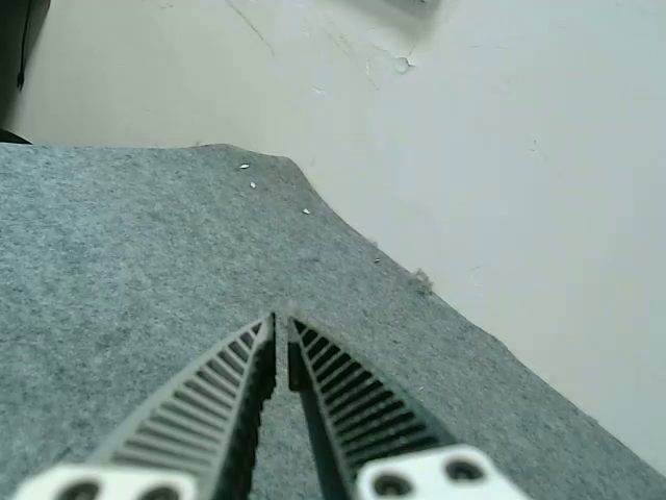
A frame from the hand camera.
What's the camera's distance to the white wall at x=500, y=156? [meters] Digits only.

0.452

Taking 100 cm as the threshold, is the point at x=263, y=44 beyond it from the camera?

No

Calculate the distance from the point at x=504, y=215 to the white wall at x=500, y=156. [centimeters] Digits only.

5.7

